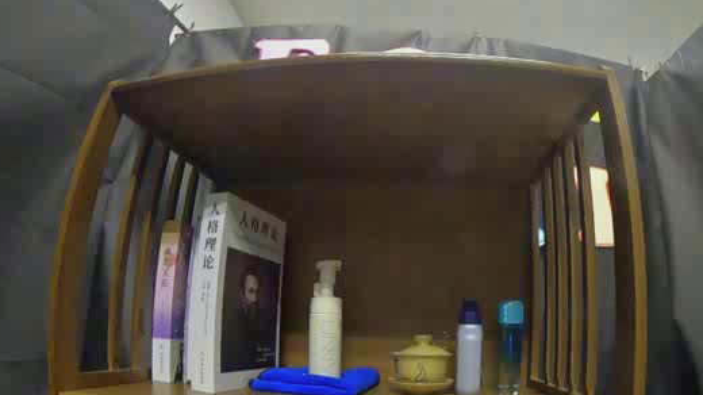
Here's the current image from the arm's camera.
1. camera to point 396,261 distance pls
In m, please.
0.700
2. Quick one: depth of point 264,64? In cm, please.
44.7
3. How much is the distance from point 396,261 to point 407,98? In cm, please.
32.4
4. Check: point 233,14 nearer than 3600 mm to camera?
yes
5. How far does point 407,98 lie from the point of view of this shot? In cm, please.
49.2
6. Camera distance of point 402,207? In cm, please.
73.4
